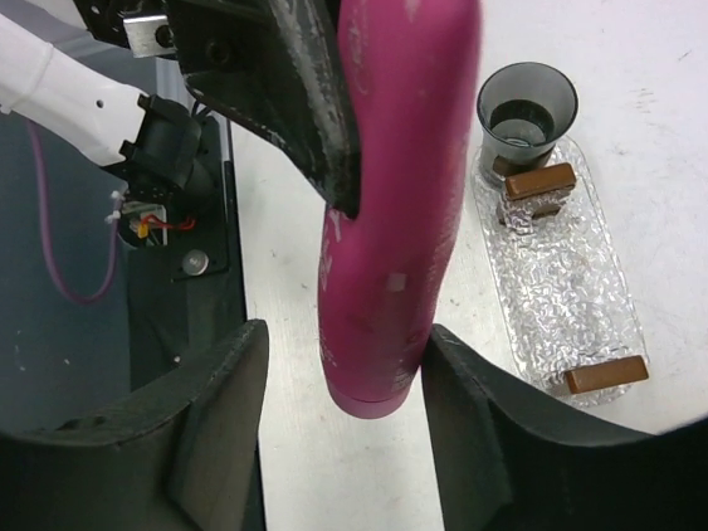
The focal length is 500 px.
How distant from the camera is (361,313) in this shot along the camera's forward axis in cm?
10.1

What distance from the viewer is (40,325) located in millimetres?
569

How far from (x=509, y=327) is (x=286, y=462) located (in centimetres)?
25.3

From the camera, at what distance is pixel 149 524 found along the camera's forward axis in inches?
2.54

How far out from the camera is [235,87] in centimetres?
11.7

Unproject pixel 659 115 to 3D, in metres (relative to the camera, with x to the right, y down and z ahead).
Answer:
(0.317, -0.156, 0.512)

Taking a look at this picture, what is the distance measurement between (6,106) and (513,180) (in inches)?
16.30

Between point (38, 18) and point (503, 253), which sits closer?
point (503, 253)

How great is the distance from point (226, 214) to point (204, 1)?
465mm

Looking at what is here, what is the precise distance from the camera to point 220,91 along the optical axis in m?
0.118

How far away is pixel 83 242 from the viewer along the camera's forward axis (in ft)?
1.945

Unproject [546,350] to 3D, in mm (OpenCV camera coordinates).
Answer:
(180, 79, 461)

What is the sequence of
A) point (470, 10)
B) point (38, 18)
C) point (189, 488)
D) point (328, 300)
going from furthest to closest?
point (38, 18) → point (328, 300) → point (189, 488) → point (470, 10)

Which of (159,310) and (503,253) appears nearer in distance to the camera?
(503,253)

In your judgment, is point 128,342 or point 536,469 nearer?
point 536,469

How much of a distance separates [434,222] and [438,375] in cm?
6.0

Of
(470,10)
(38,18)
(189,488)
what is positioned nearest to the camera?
(470,10)

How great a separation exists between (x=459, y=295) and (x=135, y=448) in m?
0.455

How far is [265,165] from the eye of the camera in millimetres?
579

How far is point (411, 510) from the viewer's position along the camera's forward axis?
0.446m

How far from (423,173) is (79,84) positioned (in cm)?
41.7

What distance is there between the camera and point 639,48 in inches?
21.19

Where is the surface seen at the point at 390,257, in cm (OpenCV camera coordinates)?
(0.6, -0.1, 8.4)
